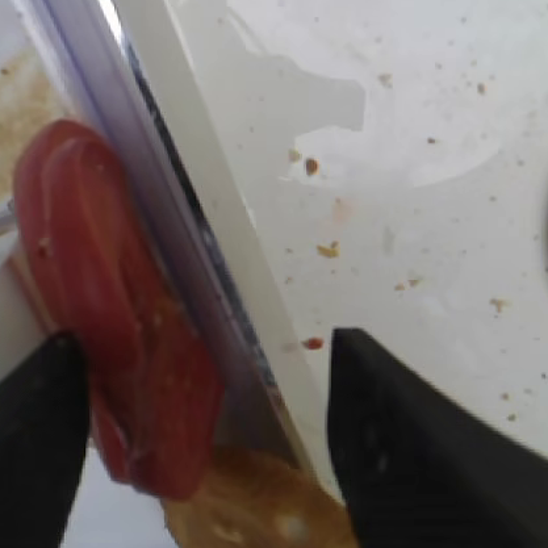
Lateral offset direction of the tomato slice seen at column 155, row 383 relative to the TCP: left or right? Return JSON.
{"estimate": "left"}

